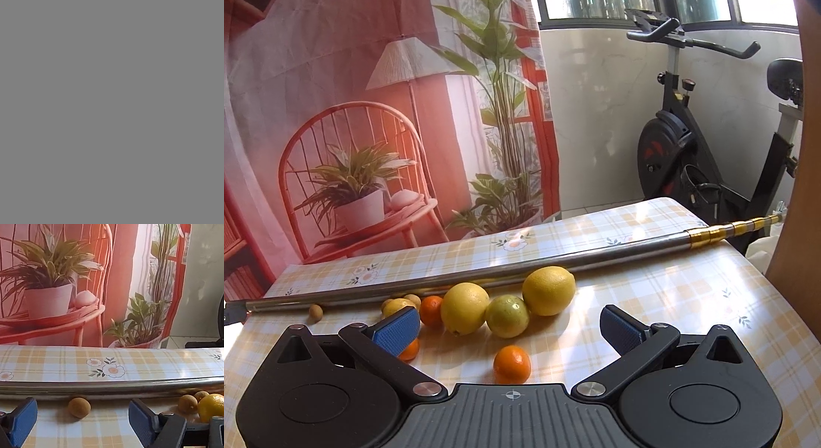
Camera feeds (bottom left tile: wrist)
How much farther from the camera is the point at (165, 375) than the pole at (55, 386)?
9.7 centimeters
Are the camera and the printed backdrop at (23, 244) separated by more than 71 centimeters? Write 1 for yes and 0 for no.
0
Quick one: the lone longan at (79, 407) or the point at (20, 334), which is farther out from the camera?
The point at (20, 334)
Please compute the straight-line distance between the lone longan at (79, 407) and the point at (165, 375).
17.8 centimeters
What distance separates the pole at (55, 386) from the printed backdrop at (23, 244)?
34.3 centimeters
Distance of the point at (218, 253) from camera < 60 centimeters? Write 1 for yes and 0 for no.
0
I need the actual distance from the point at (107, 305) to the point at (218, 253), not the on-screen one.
104.5 centimeters
